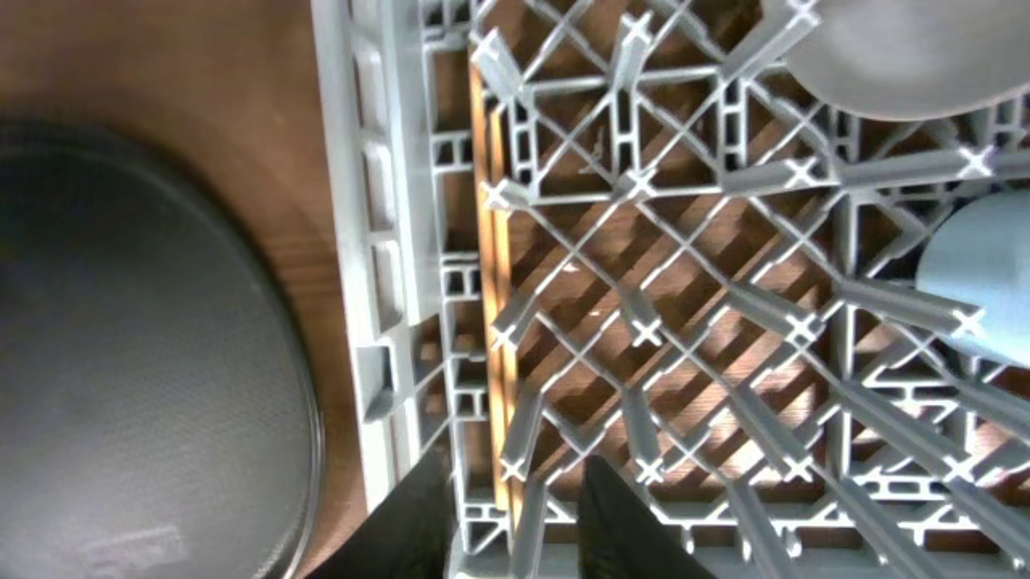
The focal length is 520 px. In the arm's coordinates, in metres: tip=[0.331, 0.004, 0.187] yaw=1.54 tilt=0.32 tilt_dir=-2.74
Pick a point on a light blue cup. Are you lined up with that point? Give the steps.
Light blue cup: pixel (985, 266)
Going straight down, the gripper lands at: (561, 304)
Gap right in the image ~ 0.170 m
Gap up in the image ~ 0.030 m
Image right, in the arm's axes = (cos(yaw), sin(yaw)) = (cos(1.54), sin(1.54)) = (0.031, 1.000)
Image up, in the arm's axes = (-sin(yaw), cos(yaw)) = (-1.000, 0.031)
Move = gap right * image right + gap up * image up = 0.170 * (0.031, 1.000) + 0.030 * (-1.000, 0.031) = (-0.025, 0.171) m
Target = tip + move = (0.331, 0.004) + (-0.025, 0.171) = (0.306, 0.175) m
Distance to move = sqrt((-0.025)**2 + 0.171**2) = 0.173 m
Lined up (within 0.02 m)? 0.173 >= 0.02, so no
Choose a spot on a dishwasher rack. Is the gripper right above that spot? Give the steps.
Dishwasher rack: pixel (379, 242)
Going straight down, the gripper lands at: (561, 304)
Gap right in the image ~ -0.071 m
Gap up in the image ~ 0.036 m
Image right, in the arm's axes = (cos(yaw), sin(yaw)) = (cos(1.54), sin(1.54)) = (0.031, 1.000)
Image up, in the arm's axes = (-sin(yaw), cos(yaw)) = (-1.000, 0.031)
Move = gap right * image right + gap up * image up = -0.071 * (0.031, 1.000) + 0.036 * (-1.000, 0.031) = (-0.038, -0.070) m
Target = tip + move = (0.331, 0.004) + (-0.038, -0.070) = (0.293, -0.066) m
Distance to move = sqrt((-0.038)**2 + (-0.070)**2) = 0.080 m
Lined up (within 0.02 m)? 0.080 >= 0.02, so no
